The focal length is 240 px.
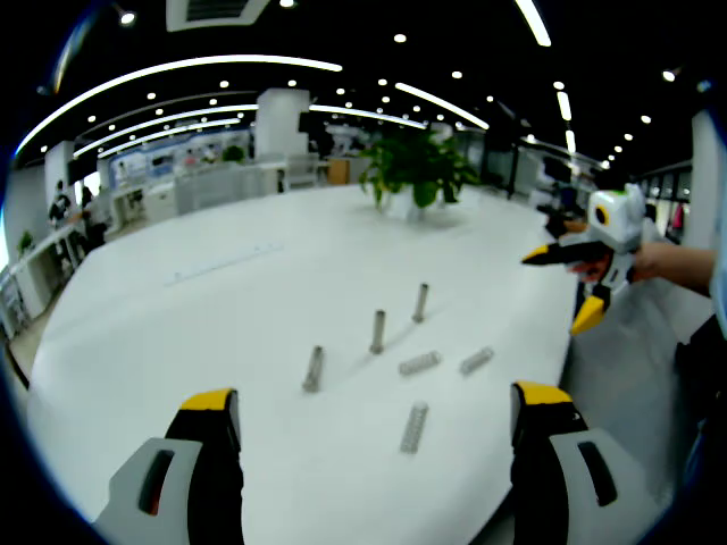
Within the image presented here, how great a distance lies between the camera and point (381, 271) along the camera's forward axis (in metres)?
0.451

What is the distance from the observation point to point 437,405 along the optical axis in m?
0.216

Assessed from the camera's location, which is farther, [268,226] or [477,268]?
[268,226]

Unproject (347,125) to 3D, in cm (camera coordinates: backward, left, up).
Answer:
(-517.3, 59.5, 382.9)

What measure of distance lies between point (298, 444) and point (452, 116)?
6504 mm

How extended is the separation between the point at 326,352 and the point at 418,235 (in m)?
0.455

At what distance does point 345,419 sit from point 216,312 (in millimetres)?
250

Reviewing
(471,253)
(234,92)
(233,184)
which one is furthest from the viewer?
(234,92)

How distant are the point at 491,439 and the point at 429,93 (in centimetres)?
575.0

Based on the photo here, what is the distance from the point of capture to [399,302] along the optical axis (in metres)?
0.371

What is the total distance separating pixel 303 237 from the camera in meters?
0.571

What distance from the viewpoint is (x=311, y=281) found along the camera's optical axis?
0.407 meters

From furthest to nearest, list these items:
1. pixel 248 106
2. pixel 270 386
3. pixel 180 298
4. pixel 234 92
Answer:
pixel 248 106
pixel 234 92
pixel 180 298
pixel 270 386

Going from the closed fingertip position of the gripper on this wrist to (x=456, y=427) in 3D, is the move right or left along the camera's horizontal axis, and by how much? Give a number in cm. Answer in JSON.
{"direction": "right", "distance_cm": 8.0}

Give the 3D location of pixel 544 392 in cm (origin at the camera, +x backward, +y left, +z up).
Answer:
(-7.7, -7.6, -5.0)

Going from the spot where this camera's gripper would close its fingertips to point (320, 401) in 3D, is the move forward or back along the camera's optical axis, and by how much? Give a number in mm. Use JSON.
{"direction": "forward", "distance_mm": 100}

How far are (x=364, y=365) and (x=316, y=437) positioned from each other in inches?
4.02

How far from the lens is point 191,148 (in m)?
4.143

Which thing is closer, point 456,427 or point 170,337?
point 456,427

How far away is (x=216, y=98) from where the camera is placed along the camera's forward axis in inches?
139.31

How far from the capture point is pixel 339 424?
0.195 meters

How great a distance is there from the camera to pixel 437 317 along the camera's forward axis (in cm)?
34.3

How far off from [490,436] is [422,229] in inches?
23.08

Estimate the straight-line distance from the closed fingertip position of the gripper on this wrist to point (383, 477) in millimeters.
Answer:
113

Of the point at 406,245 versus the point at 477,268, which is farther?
the point at 406,245

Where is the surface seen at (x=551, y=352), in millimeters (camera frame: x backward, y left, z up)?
(-274, -270, -111)

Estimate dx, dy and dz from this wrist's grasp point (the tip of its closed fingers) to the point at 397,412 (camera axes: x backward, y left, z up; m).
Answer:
(-0.094, -0.022, -0.073)
